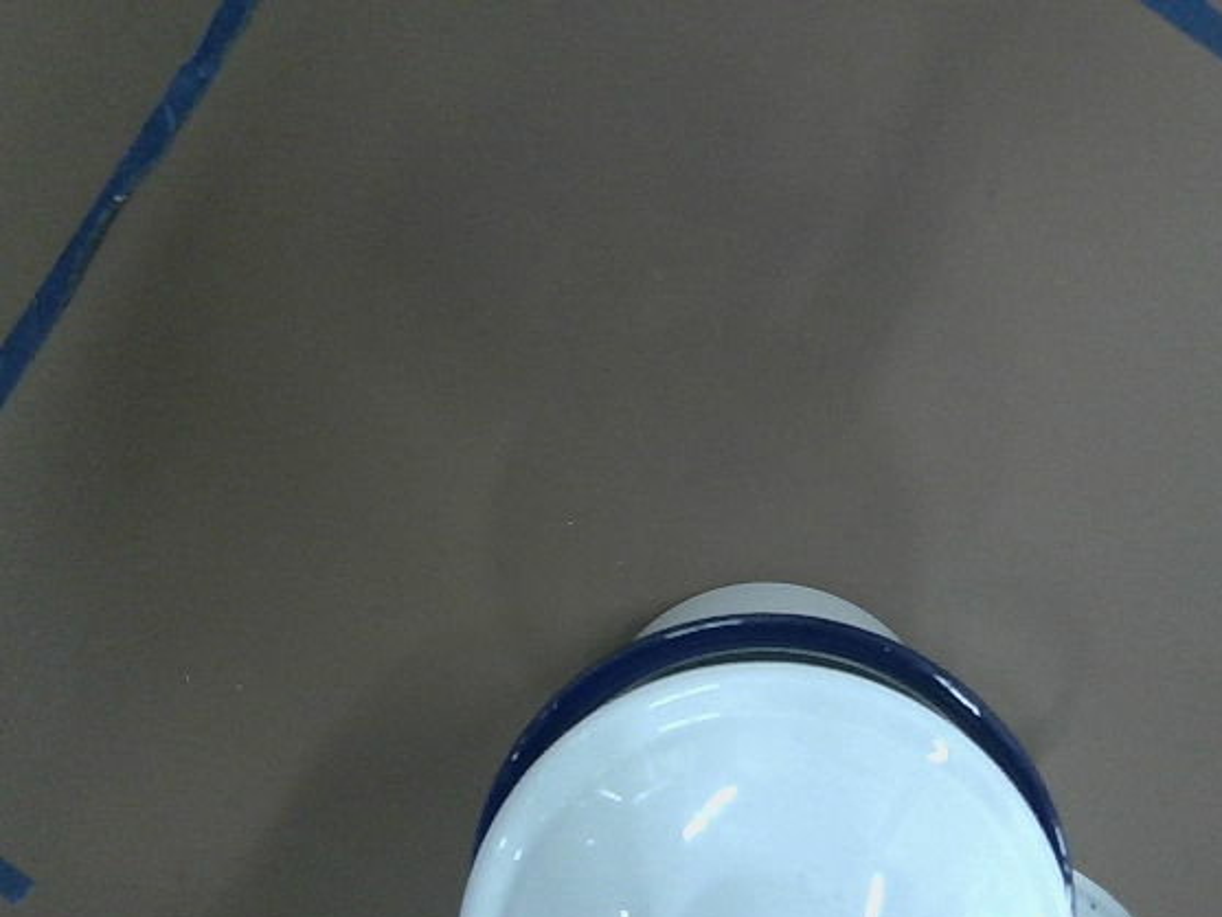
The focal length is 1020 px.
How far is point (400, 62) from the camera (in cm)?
28.5
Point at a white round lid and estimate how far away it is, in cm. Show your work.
Position in the image: (821, 823)
Opposite edges: (479, 856), (1054, 856)
Apparent span = 1054 − 479 = 575 px
Physical span ≈ 10.1 cm
Depth = focal length × physical span ÷ apparent span = 1020 × 10.1 ÷ 575 = 17.9 cm
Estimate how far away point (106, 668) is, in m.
0.30
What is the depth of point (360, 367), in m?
0.29
